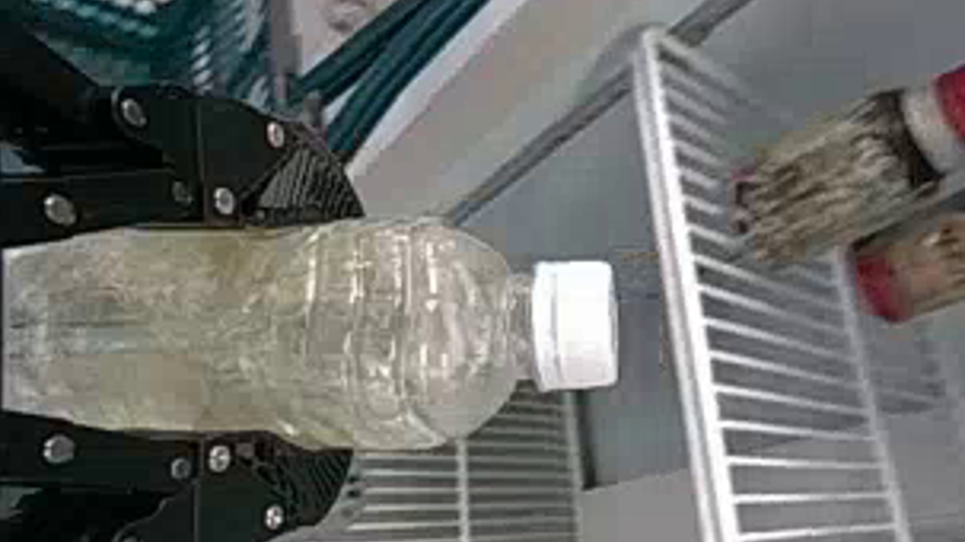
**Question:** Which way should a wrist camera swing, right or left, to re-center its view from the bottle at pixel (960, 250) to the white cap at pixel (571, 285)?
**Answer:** left

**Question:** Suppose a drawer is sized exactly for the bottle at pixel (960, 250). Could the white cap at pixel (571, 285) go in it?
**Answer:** yes

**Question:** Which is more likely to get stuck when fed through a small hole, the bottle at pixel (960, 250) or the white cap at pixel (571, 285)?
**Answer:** the bottle

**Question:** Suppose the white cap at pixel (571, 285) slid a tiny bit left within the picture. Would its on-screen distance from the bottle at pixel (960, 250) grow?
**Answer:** yes

